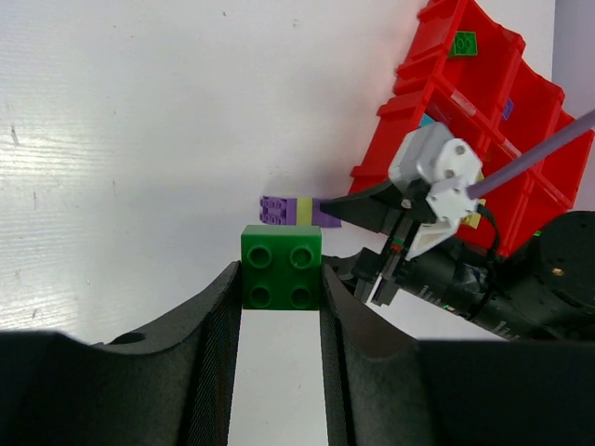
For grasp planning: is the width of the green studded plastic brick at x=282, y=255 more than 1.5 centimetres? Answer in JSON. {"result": true}
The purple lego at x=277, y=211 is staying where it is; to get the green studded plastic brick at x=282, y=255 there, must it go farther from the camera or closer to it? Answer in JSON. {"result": "farther"}
